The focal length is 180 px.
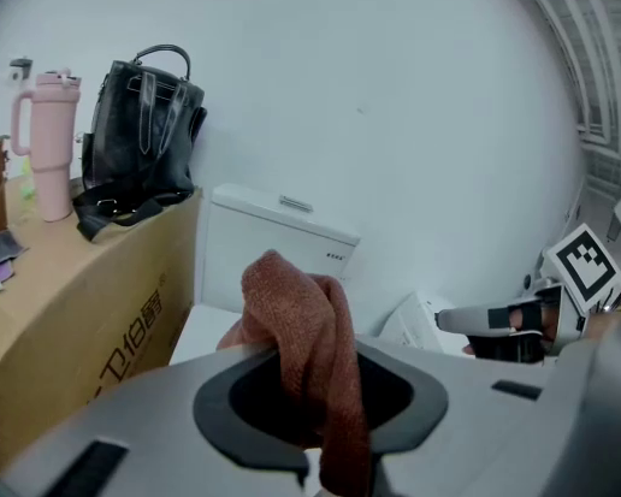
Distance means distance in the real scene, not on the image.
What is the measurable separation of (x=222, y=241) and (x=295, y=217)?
17.5cm

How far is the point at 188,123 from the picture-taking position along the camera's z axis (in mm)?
348

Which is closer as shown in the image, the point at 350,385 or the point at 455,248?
the point at 350,385

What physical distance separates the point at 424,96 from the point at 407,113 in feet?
0.34

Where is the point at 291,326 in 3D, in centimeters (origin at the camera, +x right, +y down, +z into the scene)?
(-0.8, 3.4, 7.6)

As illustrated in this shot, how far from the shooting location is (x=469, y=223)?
71.5 cm

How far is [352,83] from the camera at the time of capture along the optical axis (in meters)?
0.43

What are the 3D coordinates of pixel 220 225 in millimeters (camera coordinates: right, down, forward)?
(-194, -50, 372)

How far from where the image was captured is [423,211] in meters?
0.66

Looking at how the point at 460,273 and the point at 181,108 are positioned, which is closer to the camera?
the point at 181,108

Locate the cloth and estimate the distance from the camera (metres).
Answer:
(309, 348), 0.075 metres

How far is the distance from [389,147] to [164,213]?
2.185 ft

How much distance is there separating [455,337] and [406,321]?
0.23m

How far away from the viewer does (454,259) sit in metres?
0.80

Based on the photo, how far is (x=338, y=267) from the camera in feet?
1.51

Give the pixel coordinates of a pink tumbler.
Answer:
(51,142)

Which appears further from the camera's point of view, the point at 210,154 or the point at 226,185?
the point at 210,154

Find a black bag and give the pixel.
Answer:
(137, 137)

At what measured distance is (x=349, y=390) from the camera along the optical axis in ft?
0.21

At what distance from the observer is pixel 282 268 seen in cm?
8.9
